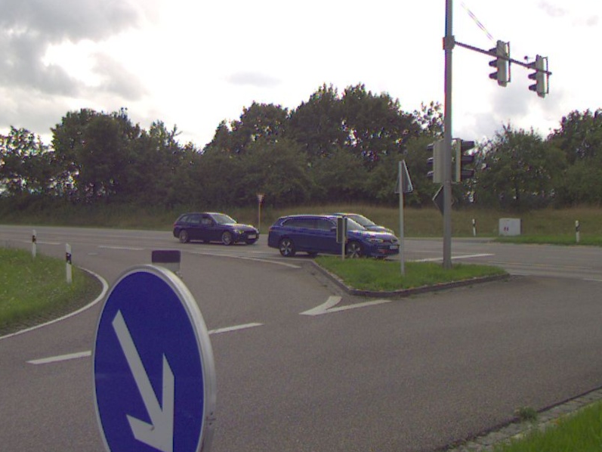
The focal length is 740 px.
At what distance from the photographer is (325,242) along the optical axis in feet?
85.9

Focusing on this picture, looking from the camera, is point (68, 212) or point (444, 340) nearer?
point (444, 340)

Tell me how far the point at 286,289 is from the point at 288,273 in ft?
10.4

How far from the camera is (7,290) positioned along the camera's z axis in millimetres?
16022

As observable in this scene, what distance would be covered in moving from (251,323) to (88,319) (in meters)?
2.84

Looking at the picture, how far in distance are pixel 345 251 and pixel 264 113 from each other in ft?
175

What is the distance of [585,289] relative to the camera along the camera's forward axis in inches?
667

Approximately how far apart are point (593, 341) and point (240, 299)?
6.42 m

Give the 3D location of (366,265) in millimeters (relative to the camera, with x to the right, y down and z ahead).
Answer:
(1599, 965, 19447)

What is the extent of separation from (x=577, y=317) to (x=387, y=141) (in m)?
62.3

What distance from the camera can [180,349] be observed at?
365 inches

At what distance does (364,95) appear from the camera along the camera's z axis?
77526mm

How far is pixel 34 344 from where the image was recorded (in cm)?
967

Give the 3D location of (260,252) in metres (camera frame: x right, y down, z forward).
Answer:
(-1.53, 0.90, 26.90)

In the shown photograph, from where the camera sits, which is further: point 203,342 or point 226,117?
point 226,117

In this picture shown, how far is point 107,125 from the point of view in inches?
2758

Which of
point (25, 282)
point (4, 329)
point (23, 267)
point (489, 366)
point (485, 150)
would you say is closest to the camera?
point (489, 366)

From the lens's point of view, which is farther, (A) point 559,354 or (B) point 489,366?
(A) point 559,354

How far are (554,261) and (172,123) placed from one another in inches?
2344

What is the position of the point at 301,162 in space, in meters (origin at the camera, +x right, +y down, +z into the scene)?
(-0.19, -5.40, 66.15)

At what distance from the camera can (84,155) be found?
68831 millimetres

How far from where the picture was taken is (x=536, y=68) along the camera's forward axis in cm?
2668

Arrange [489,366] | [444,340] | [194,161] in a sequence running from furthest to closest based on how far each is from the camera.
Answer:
1. [194,161]
2. [444,340]
3. [489,366]
